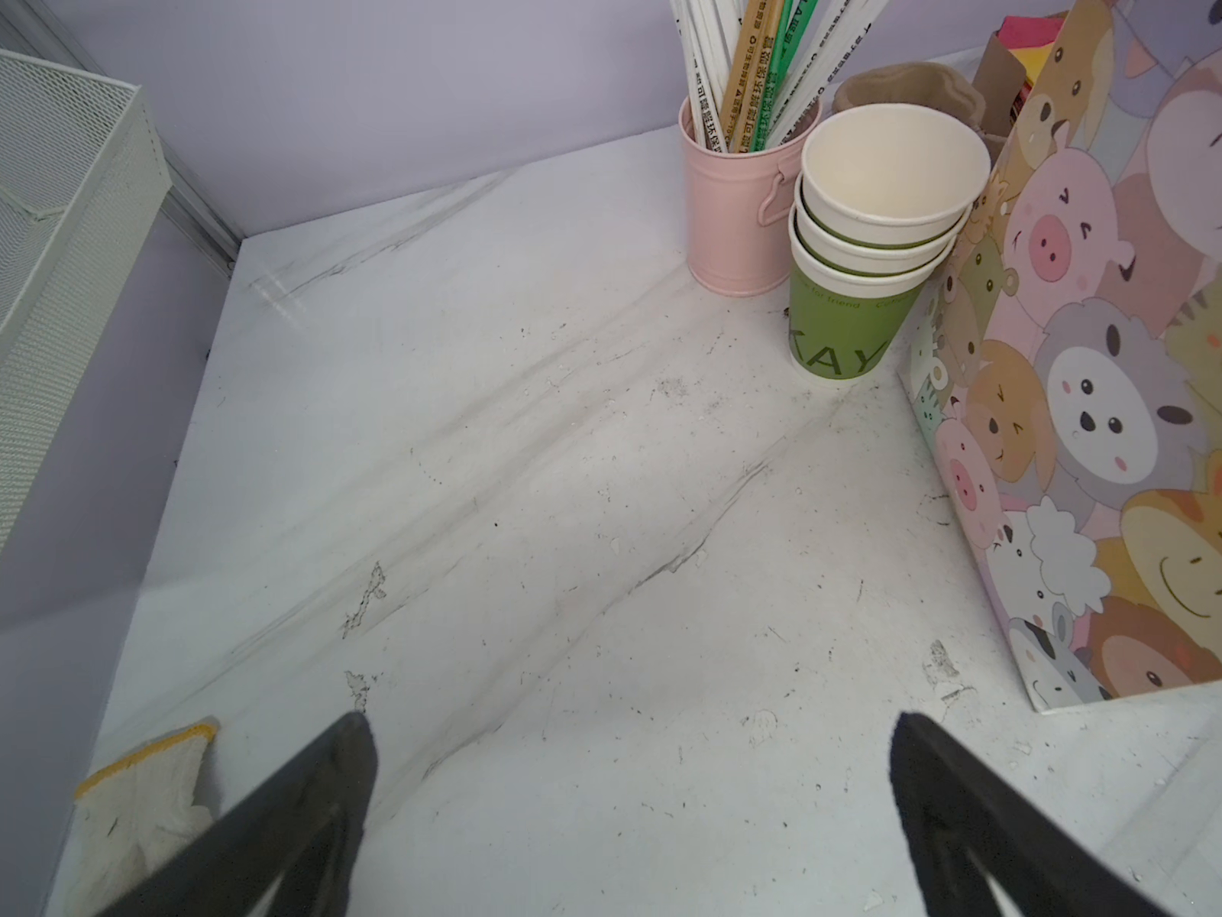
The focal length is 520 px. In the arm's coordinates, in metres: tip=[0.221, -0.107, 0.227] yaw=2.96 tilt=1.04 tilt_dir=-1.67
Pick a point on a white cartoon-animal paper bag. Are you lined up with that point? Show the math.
White cartoon-animal paper bag: pixel (1142, 374)
Spot straight below the gripper: (685, 786)
Error right in the image ≈ 0.165 m
Error up in the image ≈ 0.102 m
Image right, in the arm's axes = (cos(yaw), sin(yaw)) = (cos(2.96), sin(2.96)) = (-0.984, 0.181)
Image up, in the arm's axes = (-sin(yaw), cos(yaw)) = (-0.181, -0.984)
Move = error right × image right + error up × image up = 0.165 × (-0.984, 0.181) + 0.102 × (-0.181, -0.984) = (-0.181, -0.071) m
Target = tip + move = (0.221, -0.107) + (-0.181, -0.071) = (0.040, -0.178) m
Length of the move = √((-0.181)² + (-0.071)²) = 0.194 m
Lined up (within 0.02 m)? 0.194 ≥ 0.02, so no
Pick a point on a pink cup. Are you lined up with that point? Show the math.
Pink cup: pixel (740, 186)
Spot straight below the gripper: (685, 786)
Error right in the image ≈ 0.062 m
Error up in the image ≈ 0.312 m
Image right, in the arm's axes = (cos(yaw), sin(yaw)) = (cos(2.96), sin(2.96)) = (-0.984, 0.181)
Image up, in the arm's axes = (-sin(yaw), cos(yaw)) = (-0.181, -0.984)
Move = error right × image right + error up × image up = 0.062 × (-0.984, 0.181) + 0.312 × (-0.181, -0.984) = (-0.117, -0.296) m
Target = tip + move = (0.221, -0.107) + (-0.117, -0.296) = (0.104, -0.403) m
Length of the move = √((-0.117)² + (-0.296)²) = 0.318 m
Lined up (within 0.02 m)? 0.318 ≥ 0.02, so no
